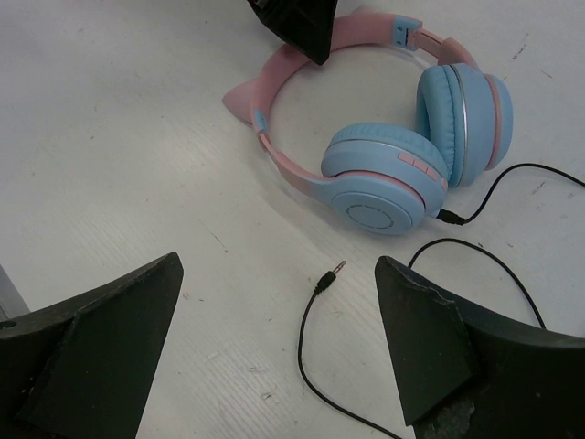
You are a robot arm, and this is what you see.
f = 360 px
Q1. After a left-right flip of the image, is the blue ear cup at column 395, row 169 to the right or left of the cat ear at column 236, row 100?
A1. left

Q2. If the pink headband at column 360, row 27 were nudged slightly to the left from the camera's view, would the pink headband at column 360, row 27 and the cat ear at column 236, row 100 end up closer together or further apart?
A2. closer together

Q3. Suppose you tipped the photo onto its side so its top edge faced right. Which of the cat ear at column 236, row 100 or the pink headband at column 360, row 27 would sit nearer the left edge?
A3. the cat ear

